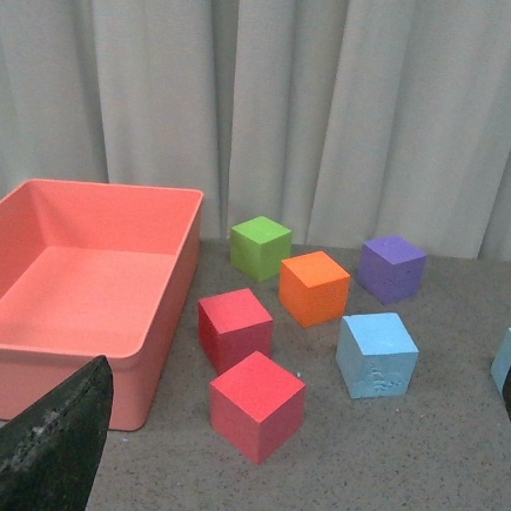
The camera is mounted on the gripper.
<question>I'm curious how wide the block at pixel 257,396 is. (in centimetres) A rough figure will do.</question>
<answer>8</answer>
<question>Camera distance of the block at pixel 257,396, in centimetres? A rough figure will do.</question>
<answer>39</answer>
